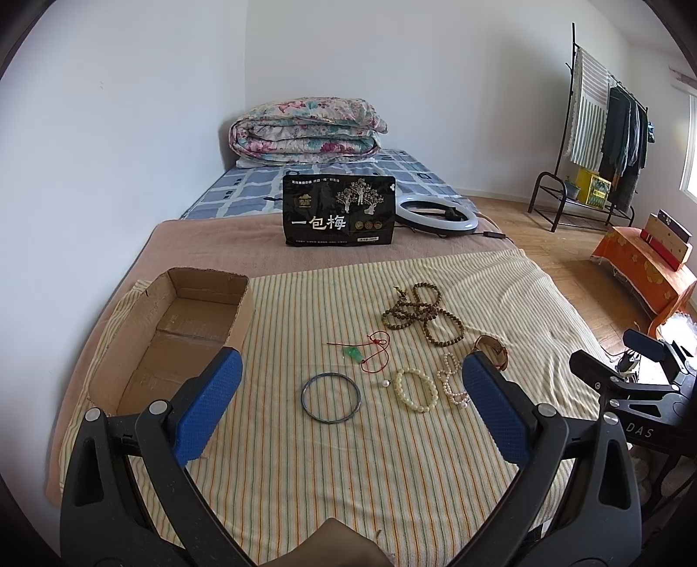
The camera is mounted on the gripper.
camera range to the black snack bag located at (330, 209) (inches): 21
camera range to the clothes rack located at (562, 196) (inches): 59
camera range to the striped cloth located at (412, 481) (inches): 9
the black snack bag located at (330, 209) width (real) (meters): 0.15
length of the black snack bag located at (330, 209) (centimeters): 23
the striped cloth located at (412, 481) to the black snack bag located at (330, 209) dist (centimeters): 49
